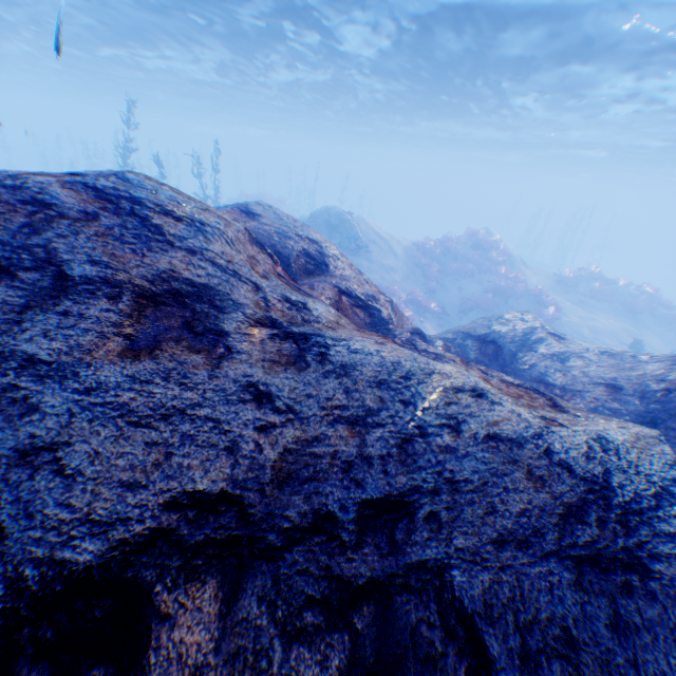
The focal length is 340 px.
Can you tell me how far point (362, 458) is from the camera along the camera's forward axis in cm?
242

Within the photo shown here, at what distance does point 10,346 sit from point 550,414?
13.6 ft

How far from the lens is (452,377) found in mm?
3068

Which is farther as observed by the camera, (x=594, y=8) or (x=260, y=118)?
(x=260, y=118)

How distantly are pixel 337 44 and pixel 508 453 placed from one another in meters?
22.3

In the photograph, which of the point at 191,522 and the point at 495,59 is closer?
the point at 191,522

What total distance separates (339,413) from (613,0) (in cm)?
1727

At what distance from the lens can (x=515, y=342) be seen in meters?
7.80

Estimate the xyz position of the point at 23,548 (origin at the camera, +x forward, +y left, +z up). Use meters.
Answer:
(1.64, 1.52, -1.02)

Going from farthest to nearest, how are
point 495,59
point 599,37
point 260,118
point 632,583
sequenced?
1. point 260,118
2. point 495,59
3. point 599,37
4. point 632,583

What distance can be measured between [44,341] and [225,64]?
96.1 feet

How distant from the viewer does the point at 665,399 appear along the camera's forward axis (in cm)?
497

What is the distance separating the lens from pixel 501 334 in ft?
25.4

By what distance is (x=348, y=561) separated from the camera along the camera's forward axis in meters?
2.10

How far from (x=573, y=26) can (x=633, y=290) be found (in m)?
16.6

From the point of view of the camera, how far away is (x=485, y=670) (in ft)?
5.91

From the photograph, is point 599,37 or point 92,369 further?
point 599,37

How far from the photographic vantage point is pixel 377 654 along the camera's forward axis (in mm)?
1970

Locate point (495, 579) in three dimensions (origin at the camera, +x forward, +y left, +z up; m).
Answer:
(1.99, -0.93, -1.42)

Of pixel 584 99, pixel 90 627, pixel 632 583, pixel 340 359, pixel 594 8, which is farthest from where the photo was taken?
pixel 584 99

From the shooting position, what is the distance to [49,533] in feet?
5.49

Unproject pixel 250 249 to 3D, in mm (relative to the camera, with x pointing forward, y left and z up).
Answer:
(3764, 970, 982)

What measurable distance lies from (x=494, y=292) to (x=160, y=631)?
2144 cm
